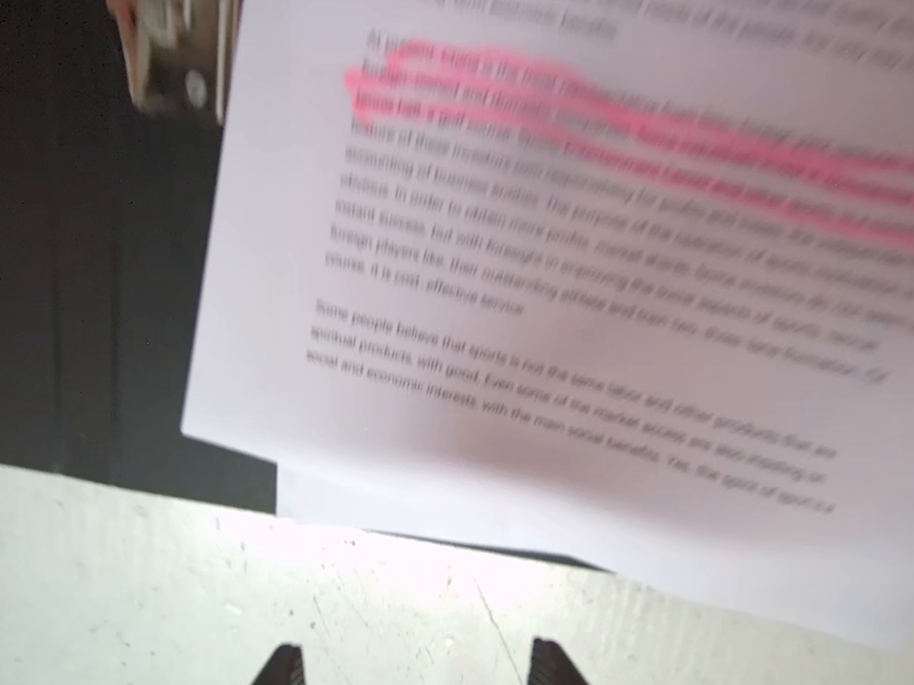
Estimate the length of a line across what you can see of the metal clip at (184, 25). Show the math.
Real size ~ 3.3 cm
Opposite edges: (117, 23), (237, 27)
Size in pixels = sqrt((237 - 117)**2 + (27 - 23)**2) = 120 px
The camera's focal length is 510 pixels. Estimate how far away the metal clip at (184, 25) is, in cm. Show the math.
Depth = focal length * real size / size in pixels = 510 * 3.3 / 120 = 14.0 cm
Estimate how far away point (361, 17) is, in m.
0.128
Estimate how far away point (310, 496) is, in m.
0.154
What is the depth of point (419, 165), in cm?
13.3
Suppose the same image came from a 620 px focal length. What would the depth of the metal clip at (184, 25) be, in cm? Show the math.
Depth = focal length * real size / size in pixels = 620 * 3.3 / 120 = 17.1 cm
